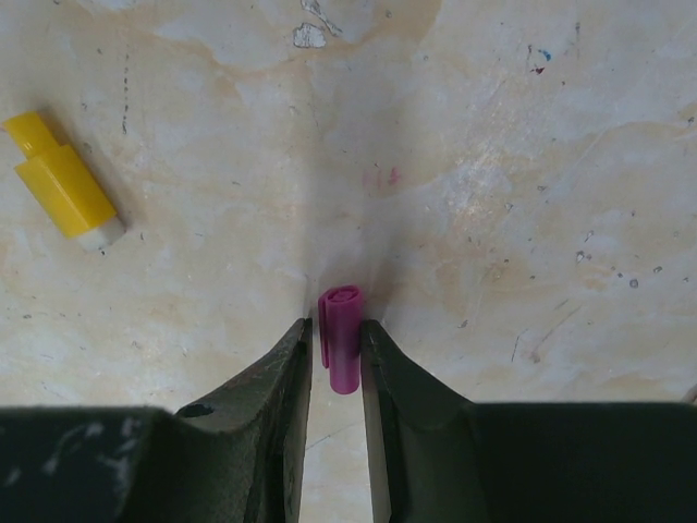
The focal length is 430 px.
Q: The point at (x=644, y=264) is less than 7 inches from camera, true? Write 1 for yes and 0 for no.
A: 1
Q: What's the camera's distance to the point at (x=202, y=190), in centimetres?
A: Close to 13.0 centimetres.
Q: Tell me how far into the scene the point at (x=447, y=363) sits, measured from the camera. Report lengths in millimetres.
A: Maybe 156 millimetres.
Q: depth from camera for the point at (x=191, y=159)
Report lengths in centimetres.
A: 12.5 centimetres.
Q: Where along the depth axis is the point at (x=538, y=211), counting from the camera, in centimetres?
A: Roughly 12.5 centimetres.
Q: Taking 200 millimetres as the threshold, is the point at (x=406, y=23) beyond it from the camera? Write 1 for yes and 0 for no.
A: 0
